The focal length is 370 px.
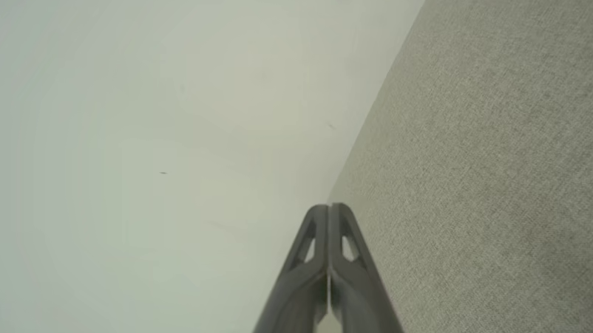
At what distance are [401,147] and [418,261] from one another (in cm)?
11.9

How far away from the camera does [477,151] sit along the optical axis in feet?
0.711

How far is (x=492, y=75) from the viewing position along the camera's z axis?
0.228 metres

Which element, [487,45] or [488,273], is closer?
[488,273]

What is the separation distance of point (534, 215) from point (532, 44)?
0.352 ft

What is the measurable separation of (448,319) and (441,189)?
3.45 inches

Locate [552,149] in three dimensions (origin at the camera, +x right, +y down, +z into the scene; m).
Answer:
(0.125, -0.009, 0.164)

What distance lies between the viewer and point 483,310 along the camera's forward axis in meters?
0.167

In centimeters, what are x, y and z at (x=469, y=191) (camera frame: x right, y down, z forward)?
(10.5, 1.5, 21.0)

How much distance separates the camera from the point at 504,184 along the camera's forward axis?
7.27 inches

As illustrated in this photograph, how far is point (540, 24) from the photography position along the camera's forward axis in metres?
0.203

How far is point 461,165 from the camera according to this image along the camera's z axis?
226 mm

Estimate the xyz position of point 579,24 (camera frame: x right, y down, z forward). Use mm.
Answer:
(146, -74, 175)

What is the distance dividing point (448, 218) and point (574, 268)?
8.9cm

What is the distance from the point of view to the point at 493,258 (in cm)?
17.3

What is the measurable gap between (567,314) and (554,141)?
83mm

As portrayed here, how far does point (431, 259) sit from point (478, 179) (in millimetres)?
58

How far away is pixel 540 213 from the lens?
0.518 ft

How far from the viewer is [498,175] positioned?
0.192 metres

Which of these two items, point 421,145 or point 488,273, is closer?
point 488,273
